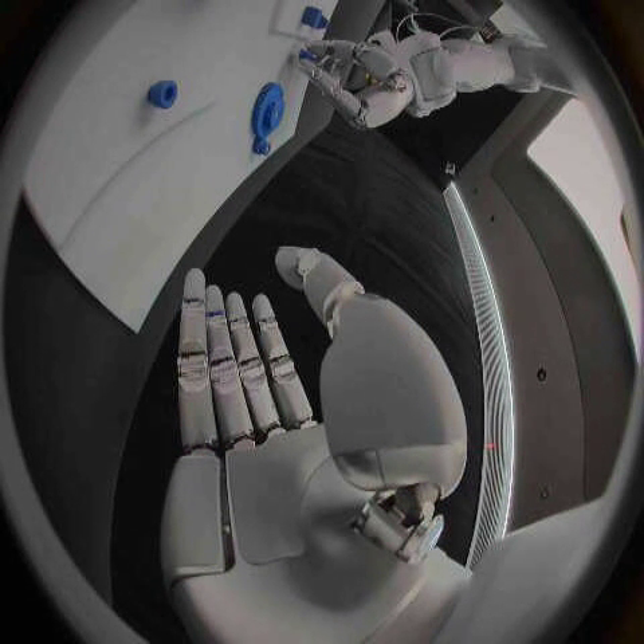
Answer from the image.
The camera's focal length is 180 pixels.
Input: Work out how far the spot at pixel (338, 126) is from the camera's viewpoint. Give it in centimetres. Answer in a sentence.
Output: Measured from the camera, the spot at pixel (338, 126) is 141.9 cm away.
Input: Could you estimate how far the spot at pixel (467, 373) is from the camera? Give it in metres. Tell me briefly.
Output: The spot at pixel (467, 373) sits 1.044 m from the camera.
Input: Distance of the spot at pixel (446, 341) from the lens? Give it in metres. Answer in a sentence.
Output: In camera coordinates, the spot at pixel (446, 341) has a depth of 1.017 m.
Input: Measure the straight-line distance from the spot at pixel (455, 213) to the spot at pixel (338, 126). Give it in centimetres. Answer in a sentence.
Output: Measured in 3D, the distance from the spot at pixel (455, 213) to the spot at pixel (338, 126) is 182.5 cm.
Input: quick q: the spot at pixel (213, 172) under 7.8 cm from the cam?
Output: No
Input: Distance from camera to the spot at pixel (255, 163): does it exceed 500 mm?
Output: No
